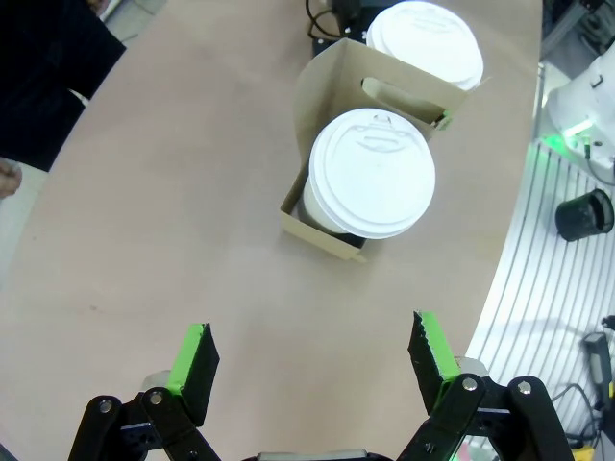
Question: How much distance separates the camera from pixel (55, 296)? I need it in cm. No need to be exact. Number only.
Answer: 37

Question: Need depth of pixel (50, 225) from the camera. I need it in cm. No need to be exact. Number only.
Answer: 38

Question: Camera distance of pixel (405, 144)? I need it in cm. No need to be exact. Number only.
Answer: 23

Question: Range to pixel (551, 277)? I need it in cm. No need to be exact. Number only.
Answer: 54

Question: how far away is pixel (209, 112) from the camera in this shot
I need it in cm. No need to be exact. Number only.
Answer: 42

